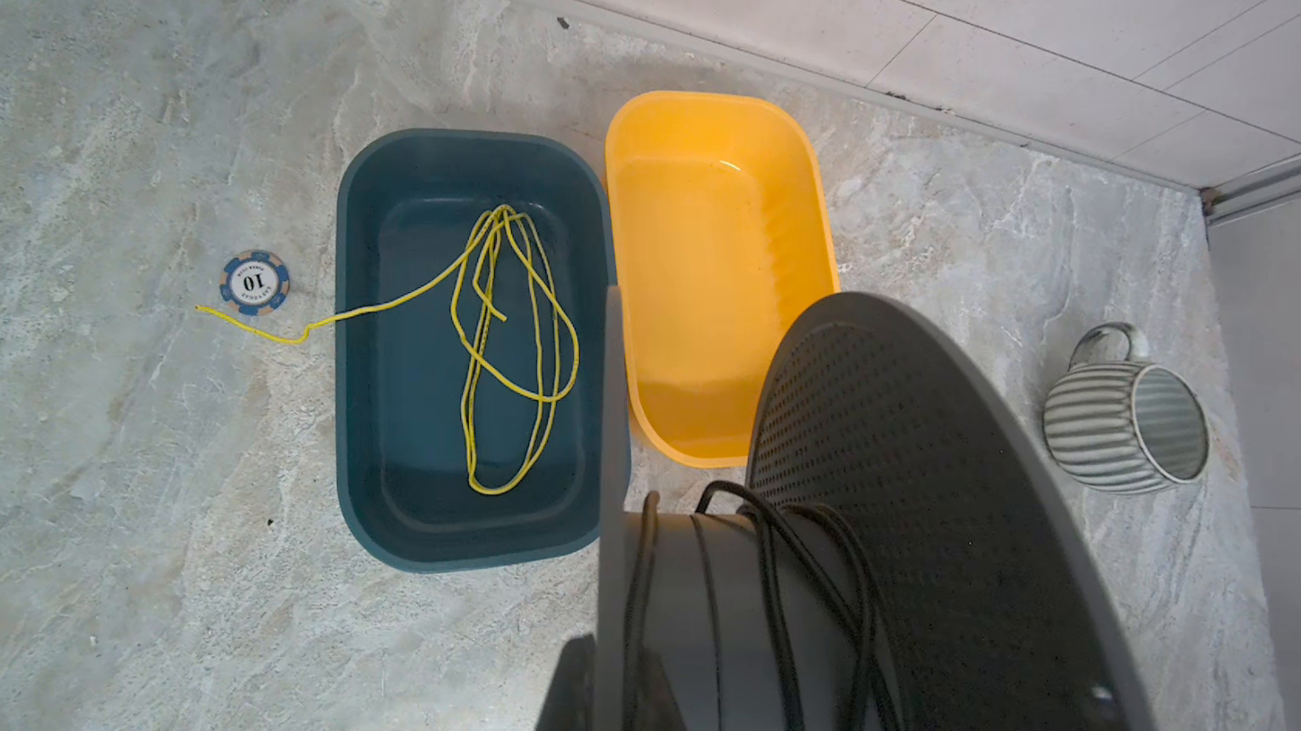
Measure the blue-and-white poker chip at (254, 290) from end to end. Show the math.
Actual size: about 4.0 cm
Edge pixels: (254, 250), (254, 315)
Size in the image = 315 - 250 = 65 px
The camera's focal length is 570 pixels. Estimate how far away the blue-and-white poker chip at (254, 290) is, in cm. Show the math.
Distance from the camera = focal length * actual size / size in the image = 570 * 4.0 / 65 = 35.1 cm
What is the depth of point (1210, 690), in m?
0.496
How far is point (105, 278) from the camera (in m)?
0.351
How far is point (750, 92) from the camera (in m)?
0.501
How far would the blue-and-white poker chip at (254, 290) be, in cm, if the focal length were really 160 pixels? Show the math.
Distance from the camera = focal length * actual size / size in the image = 160 * 4.0 / 65 = 9.8 cm
